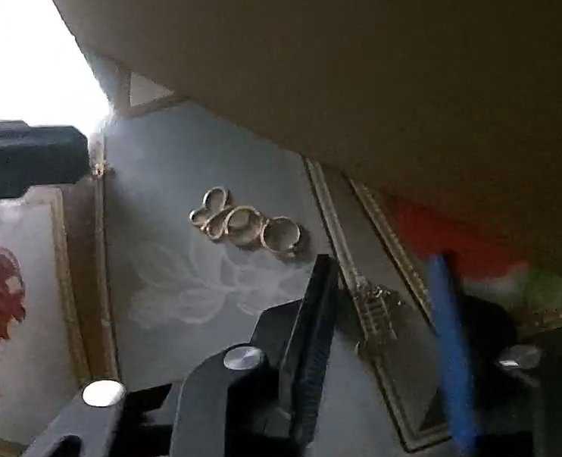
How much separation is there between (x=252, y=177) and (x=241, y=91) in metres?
0.030

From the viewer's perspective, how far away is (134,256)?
152mm

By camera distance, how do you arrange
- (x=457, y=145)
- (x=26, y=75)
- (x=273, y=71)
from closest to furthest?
1. (x=457, y=145)
2. (x=273, y=71)
3. (x=26, y=75)

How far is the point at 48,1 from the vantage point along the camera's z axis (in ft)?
0.810

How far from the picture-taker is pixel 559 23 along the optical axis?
5.2cm

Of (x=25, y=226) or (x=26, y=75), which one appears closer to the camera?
(x=25, y=226)

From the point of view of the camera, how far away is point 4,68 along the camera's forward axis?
0.737 feet

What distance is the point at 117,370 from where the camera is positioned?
13.6 cm

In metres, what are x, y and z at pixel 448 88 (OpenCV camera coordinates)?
(0.031, -0.026, 0.080)

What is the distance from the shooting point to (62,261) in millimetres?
157

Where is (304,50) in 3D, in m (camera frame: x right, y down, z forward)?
(0.004, -0.040, 0.100)

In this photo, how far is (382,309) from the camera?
12.7 cm

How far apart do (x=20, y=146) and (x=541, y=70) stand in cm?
14.9

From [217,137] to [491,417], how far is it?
13.0 cm

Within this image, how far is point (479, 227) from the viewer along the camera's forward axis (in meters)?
0.122

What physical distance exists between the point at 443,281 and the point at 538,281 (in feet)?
0.128

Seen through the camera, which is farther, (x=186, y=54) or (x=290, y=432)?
(x=186, y=54)

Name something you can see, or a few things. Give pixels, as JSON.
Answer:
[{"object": "chain", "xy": [375, 315]}]
